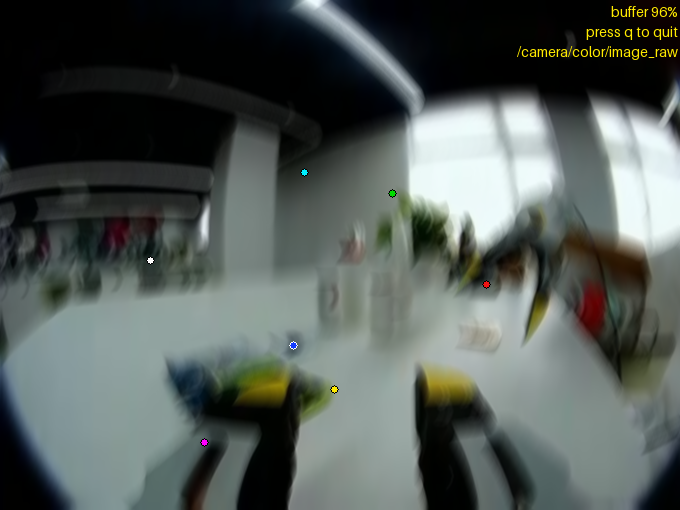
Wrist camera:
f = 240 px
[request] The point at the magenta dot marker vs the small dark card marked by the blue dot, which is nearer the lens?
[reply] point at the magenta dot marker
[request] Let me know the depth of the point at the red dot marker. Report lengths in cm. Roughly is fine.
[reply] 67
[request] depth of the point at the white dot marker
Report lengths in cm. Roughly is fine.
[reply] 266
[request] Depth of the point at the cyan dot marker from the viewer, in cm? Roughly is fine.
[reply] 338
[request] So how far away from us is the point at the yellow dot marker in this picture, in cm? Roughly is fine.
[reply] 19
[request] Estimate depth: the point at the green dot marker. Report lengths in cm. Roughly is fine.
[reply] 252
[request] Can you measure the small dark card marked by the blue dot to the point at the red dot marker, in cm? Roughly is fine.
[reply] 67
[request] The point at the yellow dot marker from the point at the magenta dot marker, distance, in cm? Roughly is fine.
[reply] 17
